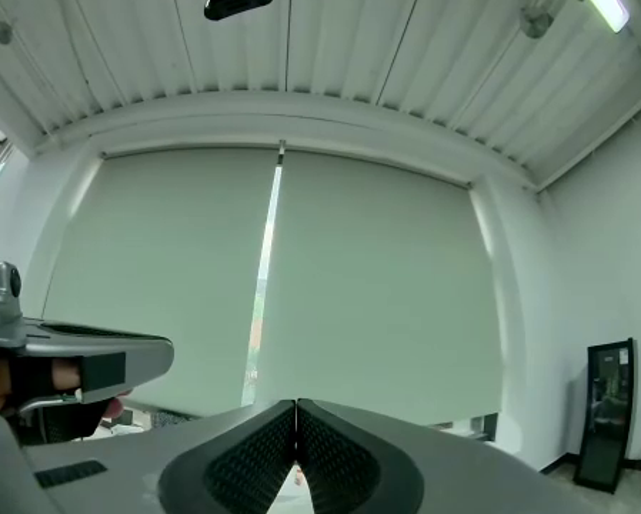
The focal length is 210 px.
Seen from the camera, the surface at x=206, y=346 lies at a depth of 1.0 metres.
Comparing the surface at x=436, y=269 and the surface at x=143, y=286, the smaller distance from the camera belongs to the surface at x=143, y=286.
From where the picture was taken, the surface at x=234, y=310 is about 1.1 metres away.
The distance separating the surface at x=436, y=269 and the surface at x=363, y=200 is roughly 0.7 metres.
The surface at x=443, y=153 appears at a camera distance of 1.7 metres.
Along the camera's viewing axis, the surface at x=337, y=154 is 1.7 metres out.
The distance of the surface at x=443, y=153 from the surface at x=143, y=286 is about 2.5 metres.
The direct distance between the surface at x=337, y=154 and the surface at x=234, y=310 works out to 1.4 metres.
